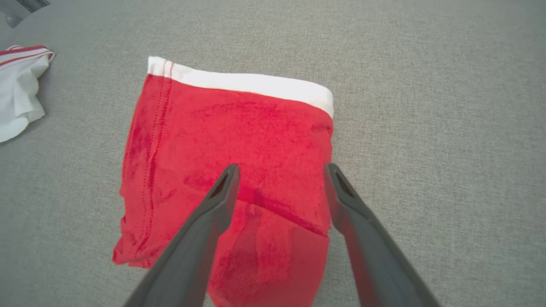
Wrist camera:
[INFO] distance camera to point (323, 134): 15.4 centimetres.
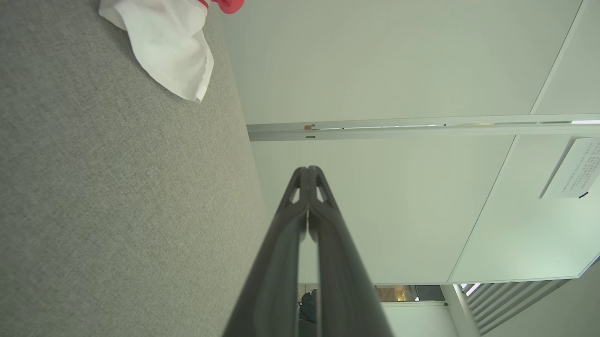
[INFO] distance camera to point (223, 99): 34.3 centimetres.
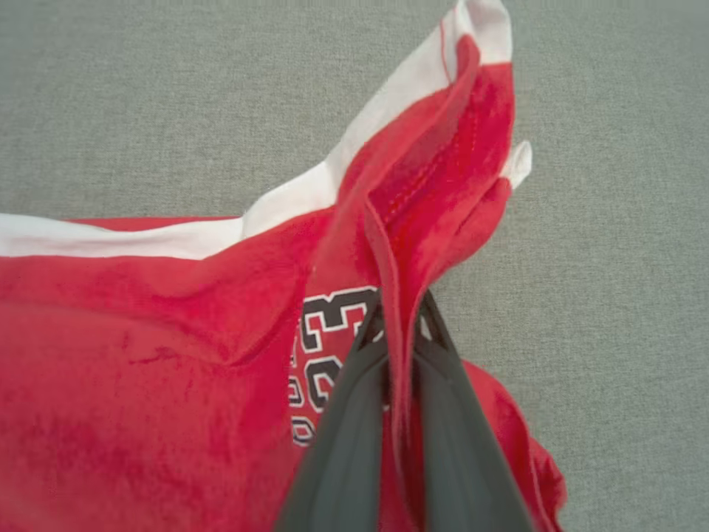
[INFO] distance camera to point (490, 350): 18.6 centimetres.
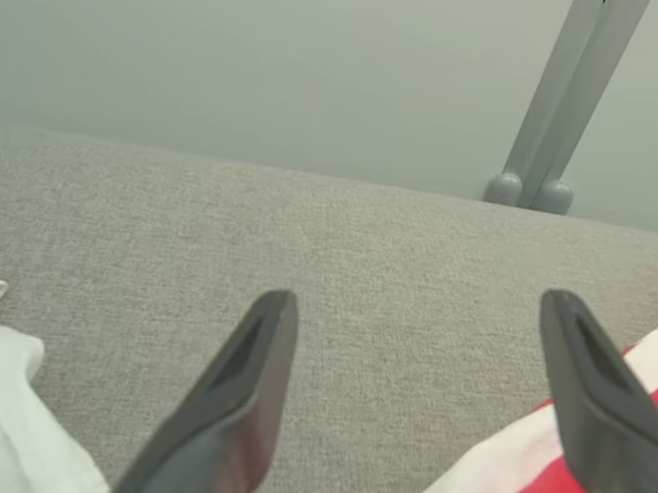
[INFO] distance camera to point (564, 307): 9.6 centimetres.
